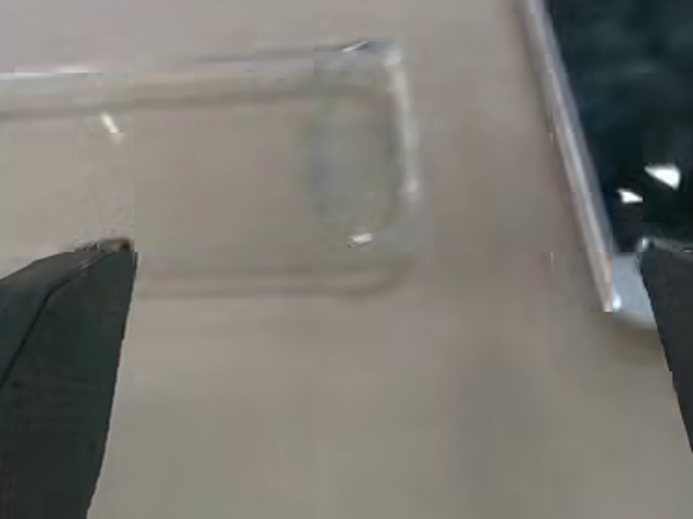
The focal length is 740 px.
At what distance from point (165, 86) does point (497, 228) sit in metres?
0.09

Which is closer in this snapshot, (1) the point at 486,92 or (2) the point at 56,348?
(2) the point at 56,348

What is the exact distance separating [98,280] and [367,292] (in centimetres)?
7.4

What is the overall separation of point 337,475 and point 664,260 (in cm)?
6.2

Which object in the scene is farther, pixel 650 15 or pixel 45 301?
pixel 650 15

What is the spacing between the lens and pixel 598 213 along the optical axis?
0.523 feet

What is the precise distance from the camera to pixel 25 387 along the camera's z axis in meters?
0.07

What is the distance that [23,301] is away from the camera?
2.85 inches

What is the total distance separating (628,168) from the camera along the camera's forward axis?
0.541 feet

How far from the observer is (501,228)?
15.8cm

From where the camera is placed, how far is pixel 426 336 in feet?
0.48

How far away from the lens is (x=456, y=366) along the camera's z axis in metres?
0.14

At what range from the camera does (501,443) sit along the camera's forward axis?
0.13 metres

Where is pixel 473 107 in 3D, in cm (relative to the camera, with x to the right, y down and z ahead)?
(3.0, -3.6, 17.6)

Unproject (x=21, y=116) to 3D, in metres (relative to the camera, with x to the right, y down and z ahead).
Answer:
(-0.081, -0.036, 0.179)

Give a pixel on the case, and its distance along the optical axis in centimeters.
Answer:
[155, 157], 17.1 centimeters

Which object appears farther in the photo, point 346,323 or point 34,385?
point 346,323
